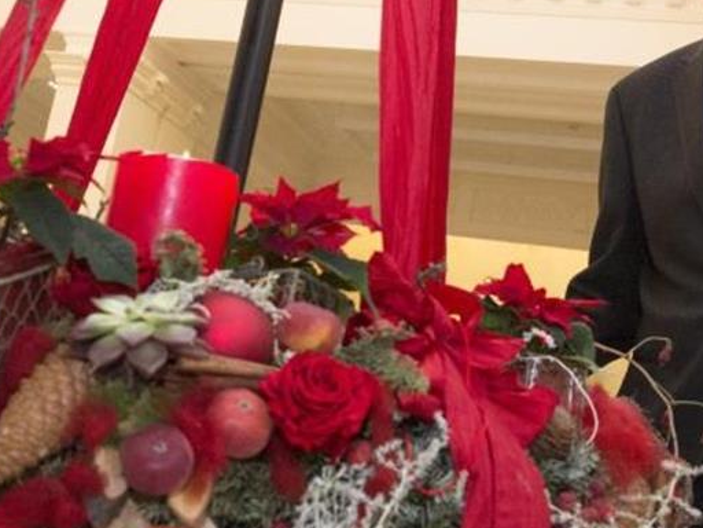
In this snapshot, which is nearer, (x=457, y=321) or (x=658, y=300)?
(x=457, y=321)

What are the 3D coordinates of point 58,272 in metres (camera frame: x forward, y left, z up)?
(0.80, 0.19, -0.01)

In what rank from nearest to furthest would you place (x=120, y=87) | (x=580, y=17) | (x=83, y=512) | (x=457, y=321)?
(x=83, y=512)
(x=457, y=321)
(x=120, y=87)
(x=580, y=17)

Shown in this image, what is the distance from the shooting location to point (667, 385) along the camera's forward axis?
1.34 metres

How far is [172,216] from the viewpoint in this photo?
0.93 m

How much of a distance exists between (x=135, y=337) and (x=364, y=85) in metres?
7.41

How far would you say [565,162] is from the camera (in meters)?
9.18

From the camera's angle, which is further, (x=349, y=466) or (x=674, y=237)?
(x=674, y=237)

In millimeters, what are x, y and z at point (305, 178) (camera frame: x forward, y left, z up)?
(9919, 367, 689)

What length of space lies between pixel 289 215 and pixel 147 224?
0.35 feet

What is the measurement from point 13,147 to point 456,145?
8419mm

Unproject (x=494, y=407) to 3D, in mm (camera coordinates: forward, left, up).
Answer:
(817, -97, -97)

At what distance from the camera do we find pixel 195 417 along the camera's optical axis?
0.71m

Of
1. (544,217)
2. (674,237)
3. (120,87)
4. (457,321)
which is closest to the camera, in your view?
(457,321)

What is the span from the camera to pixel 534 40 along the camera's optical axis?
6921 mm

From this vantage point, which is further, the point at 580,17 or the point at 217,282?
the point at 580,17

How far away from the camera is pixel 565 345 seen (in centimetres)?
100

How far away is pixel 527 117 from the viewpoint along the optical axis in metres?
8.09

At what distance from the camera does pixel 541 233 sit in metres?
9.55

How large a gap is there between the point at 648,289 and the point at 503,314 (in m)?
0.52

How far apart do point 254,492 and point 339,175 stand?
944 centimetres

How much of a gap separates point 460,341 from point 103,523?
0.92 feet

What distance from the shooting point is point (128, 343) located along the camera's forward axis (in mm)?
712
